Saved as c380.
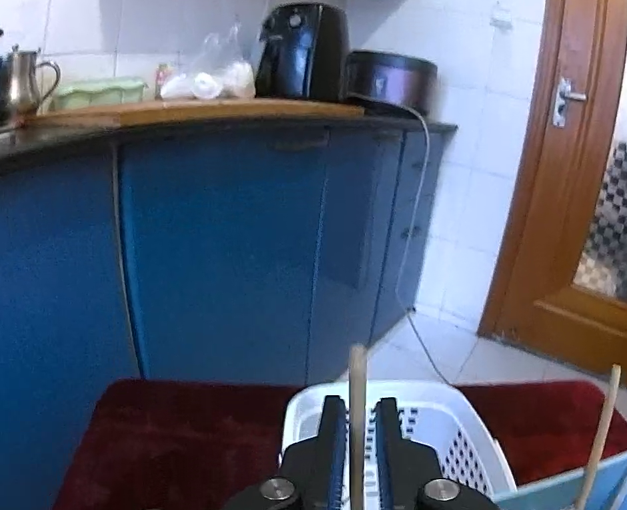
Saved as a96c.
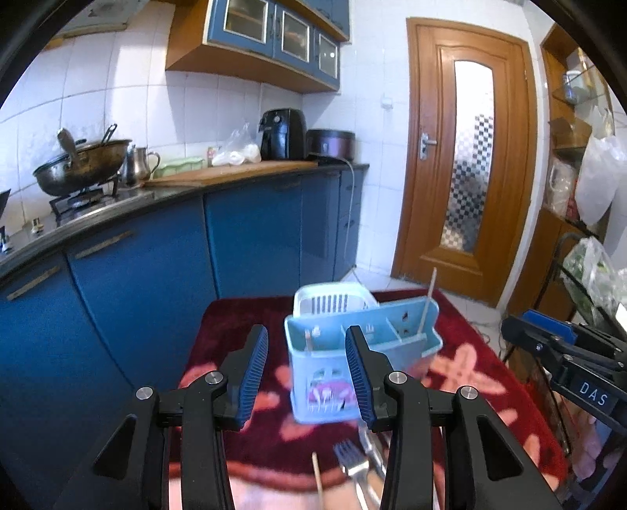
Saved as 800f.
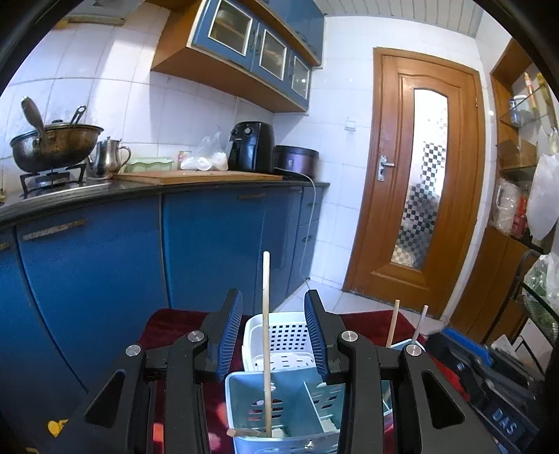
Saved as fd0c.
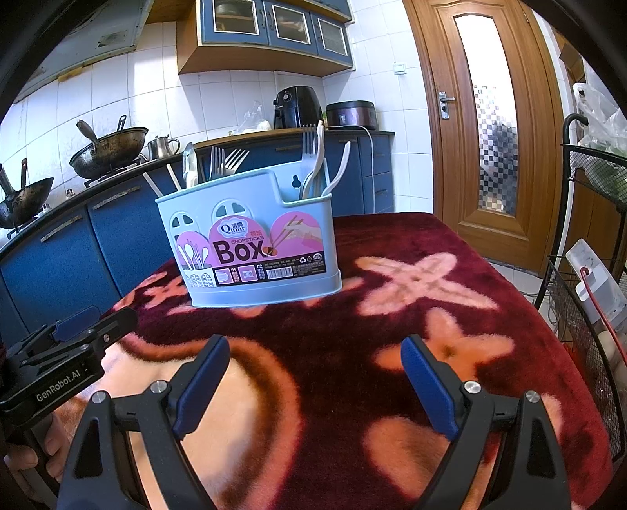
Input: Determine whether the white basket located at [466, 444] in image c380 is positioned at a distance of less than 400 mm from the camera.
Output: yes
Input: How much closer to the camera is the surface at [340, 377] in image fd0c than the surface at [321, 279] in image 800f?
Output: 1533 mm
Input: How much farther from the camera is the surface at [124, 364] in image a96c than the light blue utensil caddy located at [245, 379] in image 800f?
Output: 308 mm
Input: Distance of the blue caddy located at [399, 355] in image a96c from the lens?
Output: around 234 mm
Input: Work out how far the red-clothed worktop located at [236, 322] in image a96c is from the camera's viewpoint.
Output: around 454 mm
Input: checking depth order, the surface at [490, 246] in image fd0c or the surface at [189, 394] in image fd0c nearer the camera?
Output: the surface at [189, 394] in image fd0c
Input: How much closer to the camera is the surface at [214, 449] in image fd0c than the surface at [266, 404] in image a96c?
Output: 189 mm
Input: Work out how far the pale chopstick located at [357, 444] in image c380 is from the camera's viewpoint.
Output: around 108 mm
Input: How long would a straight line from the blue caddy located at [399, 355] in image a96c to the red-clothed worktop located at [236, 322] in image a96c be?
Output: around 325 mm
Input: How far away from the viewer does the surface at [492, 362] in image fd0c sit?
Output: around 128 mm
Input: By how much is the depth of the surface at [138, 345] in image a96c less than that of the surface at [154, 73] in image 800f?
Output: 185 mm
